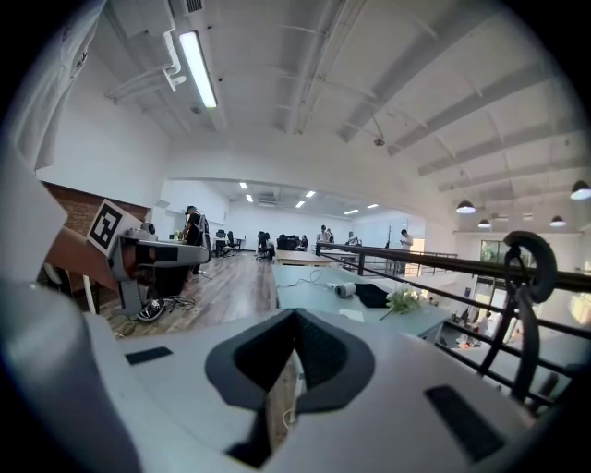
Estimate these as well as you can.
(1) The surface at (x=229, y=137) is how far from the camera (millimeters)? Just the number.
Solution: 2457
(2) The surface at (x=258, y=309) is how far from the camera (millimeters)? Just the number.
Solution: 1859
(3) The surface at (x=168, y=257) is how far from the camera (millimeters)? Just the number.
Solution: 144
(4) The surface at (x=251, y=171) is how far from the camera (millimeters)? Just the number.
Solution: 2580
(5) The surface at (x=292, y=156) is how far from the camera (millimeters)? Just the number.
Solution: 2721
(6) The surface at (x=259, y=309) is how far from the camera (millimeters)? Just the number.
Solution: 1849
